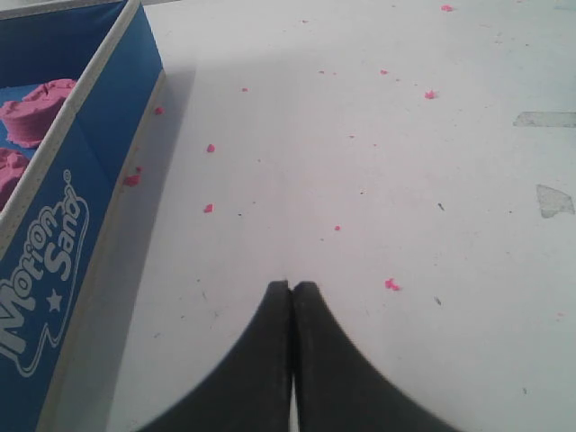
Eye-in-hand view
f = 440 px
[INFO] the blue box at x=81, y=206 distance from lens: 29.0 cm
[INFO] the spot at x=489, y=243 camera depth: 28.0 cm
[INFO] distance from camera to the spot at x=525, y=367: 22.6 cm
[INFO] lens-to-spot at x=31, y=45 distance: 45.6 cm
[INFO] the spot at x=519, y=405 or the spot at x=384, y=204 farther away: The spot at x=384, y=204
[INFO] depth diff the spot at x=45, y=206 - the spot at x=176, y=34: -30.6 cm
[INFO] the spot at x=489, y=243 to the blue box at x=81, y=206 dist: 26.2 cm
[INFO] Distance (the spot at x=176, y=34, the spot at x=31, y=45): 16.7 cm
